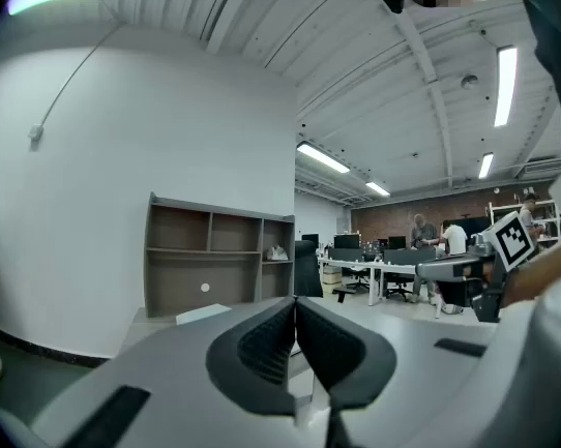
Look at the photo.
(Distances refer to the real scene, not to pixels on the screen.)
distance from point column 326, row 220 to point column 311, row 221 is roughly 0.68 m
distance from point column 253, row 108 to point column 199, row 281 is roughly 1.37 m
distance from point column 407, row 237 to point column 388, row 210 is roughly 1.10 m
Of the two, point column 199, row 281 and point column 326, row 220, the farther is point column 326, row 220.
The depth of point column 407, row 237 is 4.16 m.
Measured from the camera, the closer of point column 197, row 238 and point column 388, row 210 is point column 197, row 238.
